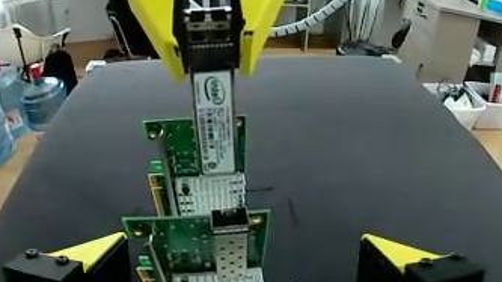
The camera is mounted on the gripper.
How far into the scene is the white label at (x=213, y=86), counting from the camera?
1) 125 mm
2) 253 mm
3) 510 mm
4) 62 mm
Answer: 1
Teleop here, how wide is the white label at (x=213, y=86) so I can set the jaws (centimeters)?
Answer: 1.5 cm
